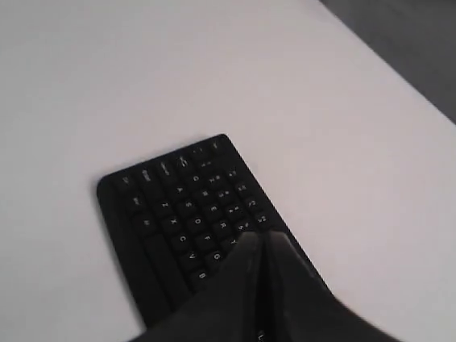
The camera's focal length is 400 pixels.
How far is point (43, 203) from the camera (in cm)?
37.0
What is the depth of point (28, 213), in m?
0.363
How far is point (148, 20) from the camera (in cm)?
53.9
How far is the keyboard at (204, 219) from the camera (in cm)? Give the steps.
Actual span ≈ 14.8 cm
Edge pixels: (116, 256), (265, 194)
Apparent span = √((265 − 116)² + (256 − 194)²) = 161 px
Distance from the camera = focal length × actual span / apparent span = 400 × 14.8 / 161 = 36.8 cm
